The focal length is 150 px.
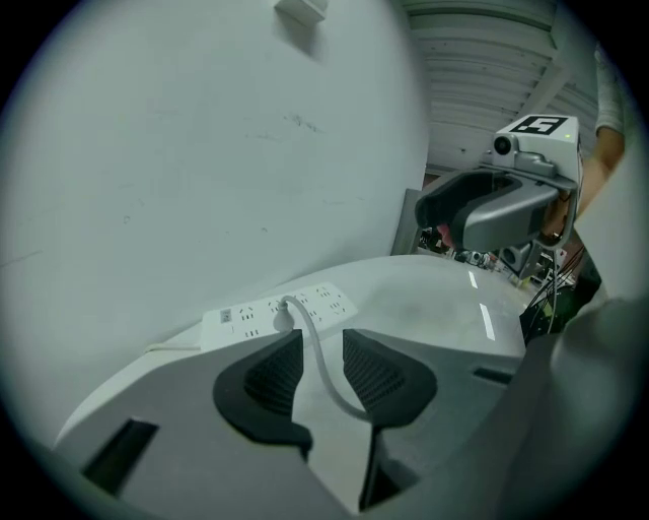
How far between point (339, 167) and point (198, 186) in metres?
0.303

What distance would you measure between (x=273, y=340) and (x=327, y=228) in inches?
13.16

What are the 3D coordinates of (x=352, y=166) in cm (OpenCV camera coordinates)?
(7.6, -25.3, 38.1)

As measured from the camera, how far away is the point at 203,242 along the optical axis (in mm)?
178

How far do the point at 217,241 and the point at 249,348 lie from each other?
187 mm

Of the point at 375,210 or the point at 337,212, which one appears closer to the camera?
the point at 337,212

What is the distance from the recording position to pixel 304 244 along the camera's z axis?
34.4 centimetres

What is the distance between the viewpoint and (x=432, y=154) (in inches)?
137.18

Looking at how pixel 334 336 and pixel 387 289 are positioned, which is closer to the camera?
pixel 334 336

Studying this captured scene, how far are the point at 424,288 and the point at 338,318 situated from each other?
10.00 inches

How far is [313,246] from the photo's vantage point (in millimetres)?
371

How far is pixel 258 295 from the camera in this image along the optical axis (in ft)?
0.926

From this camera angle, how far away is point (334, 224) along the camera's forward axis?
1.333ft

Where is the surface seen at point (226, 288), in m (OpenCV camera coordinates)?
(-0.163, 0.052, 0.227)

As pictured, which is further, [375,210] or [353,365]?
[375,210]

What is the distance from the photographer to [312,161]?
0.277 meters

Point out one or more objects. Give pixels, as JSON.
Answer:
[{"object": "cord", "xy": [317, 355]}, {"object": "strip", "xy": [242, 316]}]

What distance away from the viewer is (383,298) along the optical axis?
0.310 metres
